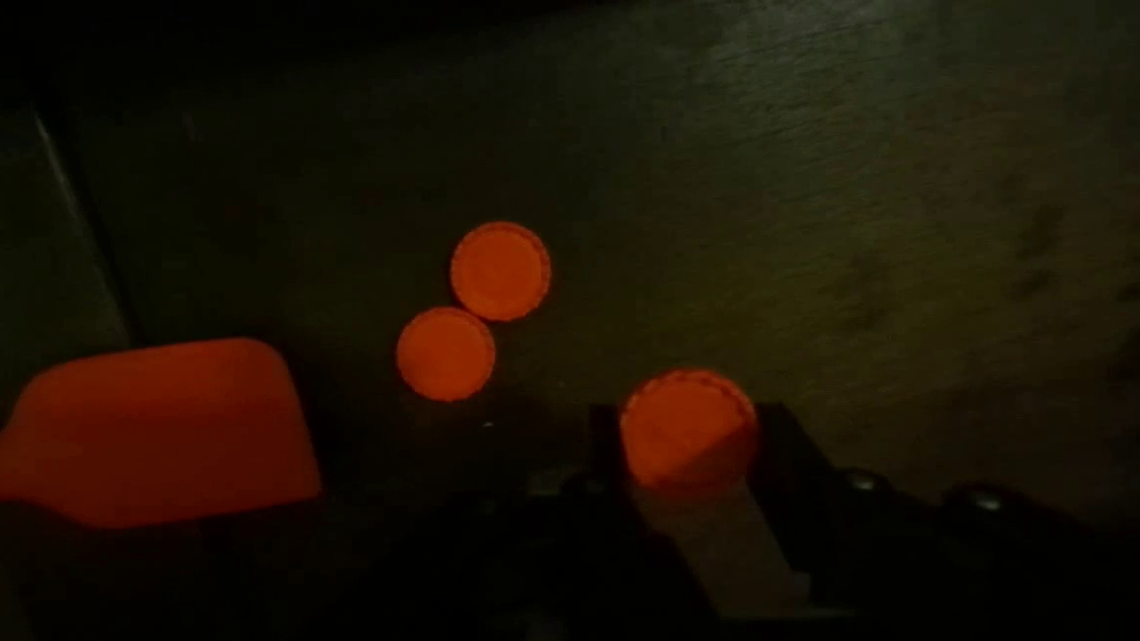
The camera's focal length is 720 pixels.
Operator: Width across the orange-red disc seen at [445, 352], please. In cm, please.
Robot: 3 centimeters or so.
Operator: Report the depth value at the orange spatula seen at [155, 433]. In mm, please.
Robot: 225 millimeters or so.
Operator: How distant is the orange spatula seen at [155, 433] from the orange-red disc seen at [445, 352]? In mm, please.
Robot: About 92 millimeters, straight-line.
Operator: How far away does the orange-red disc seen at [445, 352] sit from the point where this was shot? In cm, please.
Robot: It's 23 centimeters away.
